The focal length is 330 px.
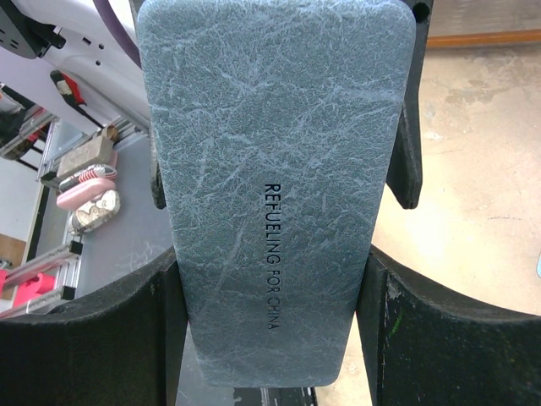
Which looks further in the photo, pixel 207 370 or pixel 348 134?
pixel 207 370

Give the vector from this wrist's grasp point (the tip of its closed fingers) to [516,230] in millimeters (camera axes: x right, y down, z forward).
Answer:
(273, 10, 220)

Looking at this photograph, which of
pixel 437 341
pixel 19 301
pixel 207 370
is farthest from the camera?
pixel 19 301

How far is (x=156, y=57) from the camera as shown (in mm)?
76

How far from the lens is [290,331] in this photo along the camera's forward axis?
5.12 inches

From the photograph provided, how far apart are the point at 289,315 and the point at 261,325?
12mm

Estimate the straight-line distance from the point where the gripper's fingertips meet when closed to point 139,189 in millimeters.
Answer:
674

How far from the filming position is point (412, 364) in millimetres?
80

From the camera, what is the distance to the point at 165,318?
0.334 ft

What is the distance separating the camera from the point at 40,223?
2566mm

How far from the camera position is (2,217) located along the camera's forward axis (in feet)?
7.80

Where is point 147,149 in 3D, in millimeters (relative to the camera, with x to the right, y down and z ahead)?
(-312, -141, 802)

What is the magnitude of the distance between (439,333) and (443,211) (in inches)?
15.52

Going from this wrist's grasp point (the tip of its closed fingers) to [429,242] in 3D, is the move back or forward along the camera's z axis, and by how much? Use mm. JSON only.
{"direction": "forward", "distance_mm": 261}

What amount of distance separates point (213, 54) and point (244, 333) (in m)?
0.10

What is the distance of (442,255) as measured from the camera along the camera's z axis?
15.69 inches

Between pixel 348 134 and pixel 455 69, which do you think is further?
pixel 455 69

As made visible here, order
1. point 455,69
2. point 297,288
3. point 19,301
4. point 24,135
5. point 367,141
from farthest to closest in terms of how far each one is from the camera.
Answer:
point 24,135 → point 19,301 → point 455,69 → point 297,288 → point 367,141

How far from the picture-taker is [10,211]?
8.024 feet

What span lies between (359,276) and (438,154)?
0.40 metres

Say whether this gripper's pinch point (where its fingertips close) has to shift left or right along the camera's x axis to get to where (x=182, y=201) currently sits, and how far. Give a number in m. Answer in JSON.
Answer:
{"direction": "left", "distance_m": 0.026}

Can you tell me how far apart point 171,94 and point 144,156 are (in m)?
0.78

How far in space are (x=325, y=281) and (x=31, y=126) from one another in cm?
166.8

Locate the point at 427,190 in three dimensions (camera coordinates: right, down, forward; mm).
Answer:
(200, -22, 438)

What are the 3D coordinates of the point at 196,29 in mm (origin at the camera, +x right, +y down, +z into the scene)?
(-18, -39, 73)

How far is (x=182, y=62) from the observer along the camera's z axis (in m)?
0.08

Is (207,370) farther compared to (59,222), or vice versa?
(59,222)
